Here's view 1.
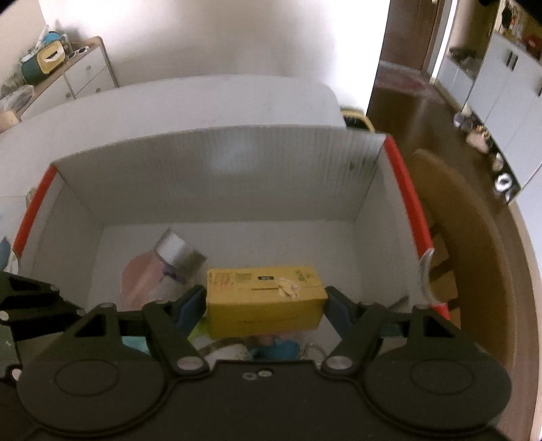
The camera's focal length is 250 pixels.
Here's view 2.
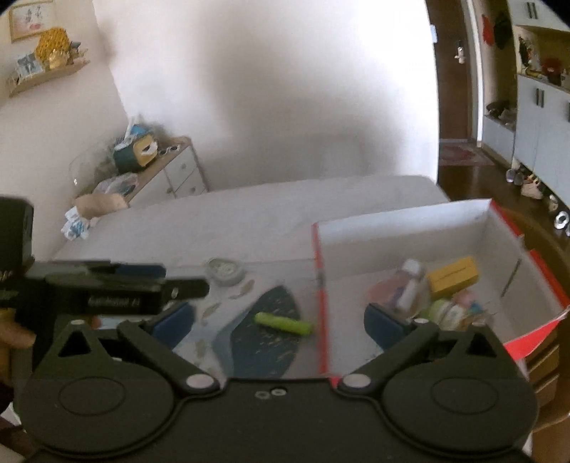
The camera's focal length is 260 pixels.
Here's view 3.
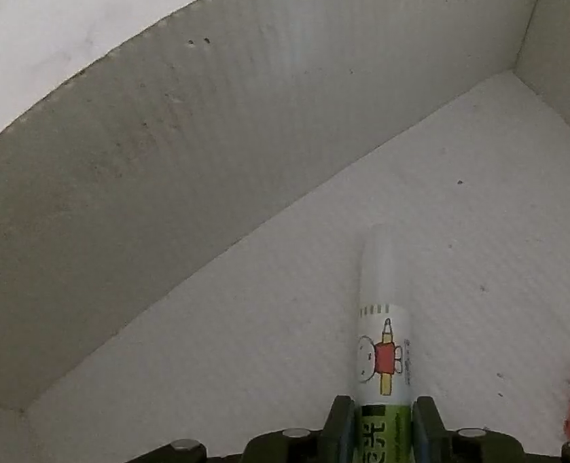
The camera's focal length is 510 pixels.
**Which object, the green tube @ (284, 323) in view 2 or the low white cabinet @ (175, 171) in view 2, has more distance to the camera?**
the low white cabinet

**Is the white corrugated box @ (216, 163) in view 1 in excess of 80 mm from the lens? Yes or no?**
yes

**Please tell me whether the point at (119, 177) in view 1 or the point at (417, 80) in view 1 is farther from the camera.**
the point at (417, 80) in view 1

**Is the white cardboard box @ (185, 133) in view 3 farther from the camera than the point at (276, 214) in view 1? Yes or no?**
no

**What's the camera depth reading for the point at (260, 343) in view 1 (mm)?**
153 mm

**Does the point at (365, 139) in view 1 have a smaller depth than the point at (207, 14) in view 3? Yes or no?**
no

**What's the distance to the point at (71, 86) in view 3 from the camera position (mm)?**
124 mm

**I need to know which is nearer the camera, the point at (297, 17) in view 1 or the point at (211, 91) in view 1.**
the point at (211, 91) in view 1

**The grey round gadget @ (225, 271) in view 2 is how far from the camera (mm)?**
449 mm

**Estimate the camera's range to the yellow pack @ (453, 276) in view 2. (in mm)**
272 mm

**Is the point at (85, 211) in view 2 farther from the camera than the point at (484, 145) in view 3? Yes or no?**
yes

